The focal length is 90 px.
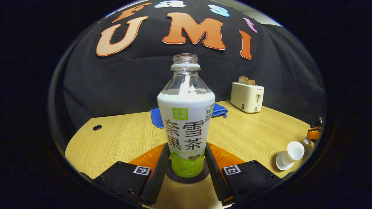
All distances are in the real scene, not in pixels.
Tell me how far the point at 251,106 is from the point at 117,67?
733 millimetres

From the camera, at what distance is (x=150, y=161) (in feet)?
0.288

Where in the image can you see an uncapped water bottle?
(186,127)

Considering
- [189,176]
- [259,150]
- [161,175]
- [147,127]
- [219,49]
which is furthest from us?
[219,49]

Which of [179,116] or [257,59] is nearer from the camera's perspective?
[179,116]

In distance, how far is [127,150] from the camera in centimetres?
21.8

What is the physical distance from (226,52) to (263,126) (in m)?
0.588

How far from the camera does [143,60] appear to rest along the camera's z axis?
0.370m

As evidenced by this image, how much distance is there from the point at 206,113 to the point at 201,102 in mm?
16

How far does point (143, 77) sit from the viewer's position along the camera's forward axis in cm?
40.8

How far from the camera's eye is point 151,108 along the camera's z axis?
19.40 inches

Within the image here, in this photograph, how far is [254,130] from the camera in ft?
1.034

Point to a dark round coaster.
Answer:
(177, 178)

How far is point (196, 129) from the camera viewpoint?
0.093 metres

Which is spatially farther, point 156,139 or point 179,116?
point 156,139

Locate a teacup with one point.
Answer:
[293,152]

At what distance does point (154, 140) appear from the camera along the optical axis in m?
0.280

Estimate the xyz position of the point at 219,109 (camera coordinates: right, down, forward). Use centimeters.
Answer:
(15.7, 1.4, 43.3)

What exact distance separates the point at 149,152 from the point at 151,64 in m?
0.443

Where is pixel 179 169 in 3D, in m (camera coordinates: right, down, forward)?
(-0.011, 0.118, 0.122)
